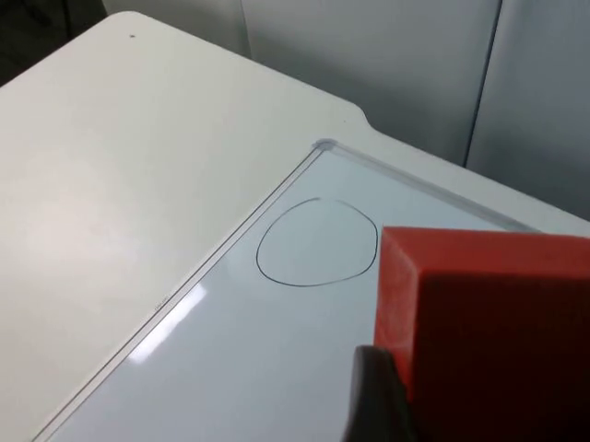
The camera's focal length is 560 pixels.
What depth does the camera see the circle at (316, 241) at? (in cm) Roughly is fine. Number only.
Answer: 63
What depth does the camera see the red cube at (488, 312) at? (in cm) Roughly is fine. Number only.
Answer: 9
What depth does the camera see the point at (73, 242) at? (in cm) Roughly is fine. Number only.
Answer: 66
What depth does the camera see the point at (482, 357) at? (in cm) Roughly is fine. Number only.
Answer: 9
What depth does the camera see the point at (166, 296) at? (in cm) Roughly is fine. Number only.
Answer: 61
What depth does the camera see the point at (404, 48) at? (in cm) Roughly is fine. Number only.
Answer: 71
